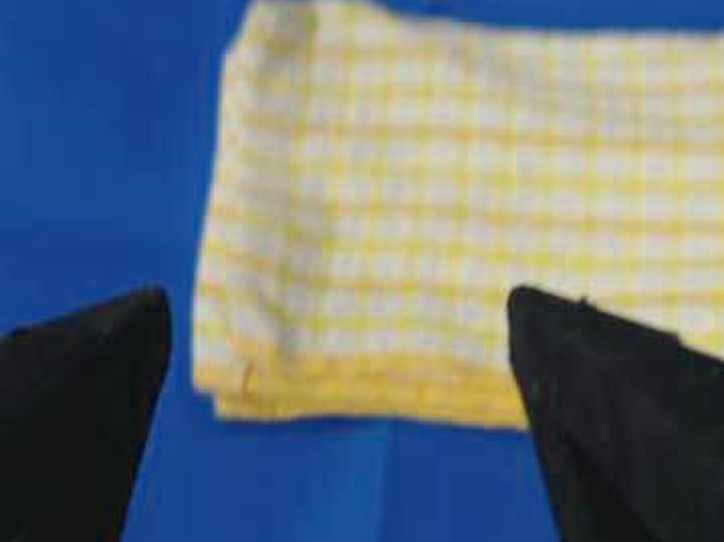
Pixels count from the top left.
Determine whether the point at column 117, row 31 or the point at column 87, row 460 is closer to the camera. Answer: the point at column 87, row 460
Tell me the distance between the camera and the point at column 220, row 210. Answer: about 40.5 centimeters
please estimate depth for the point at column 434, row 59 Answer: about 42.8 centimeters
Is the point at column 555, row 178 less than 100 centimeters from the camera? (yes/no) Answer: yes
